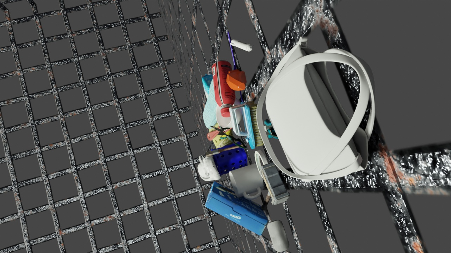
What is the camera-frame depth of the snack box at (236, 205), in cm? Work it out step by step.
Edge pixels: (208, 193), (266, 224)
Physical span across the view ~ 22.2 cm
Apparent span = sqrt((266 - 208)**2 + (224 - 193)**2) = 66 px
Focal length ~ 320 px
Distance = focal length * physical span / apparent span = 320 * 22.2 / 66 = 107.6 cm
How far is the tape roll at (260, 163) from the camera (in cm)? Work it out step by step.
Edge pixels: (254, 153), (261, 173)
Physical span across the view ~ 6.4 cm
Apparent span = sqrt((261 - 254)**2 + (173 - 153)**2) = 21 px
Distance = focal length * physical span / apparent span = 320 * 6.4 / 21 = 97.5 cm
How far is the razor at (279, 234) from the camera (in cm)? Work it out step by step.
Edge pixels: (272, 221), (283, 251)
Physical span across the view ~ 10.0 cm
Apparent span = sqrt((283 - 272)**2 + (251 - 221)**2) = 32 px
Distance = focal length * physical span / apparent span = 320 * 10.0 / 32 = 100.0 cm
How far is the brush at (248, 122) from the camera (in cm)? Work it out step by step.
Edge pixels: (243, 103), (252, 149)
Physical span across the view ~ 12.9 cm
Apparent span = sqrt((252 - 243)**2 + (149 - 103)**2) = 47 px
Distance = focal length * physical span / apparent span = 320 * 12.9 / 47 = 87.8 cm
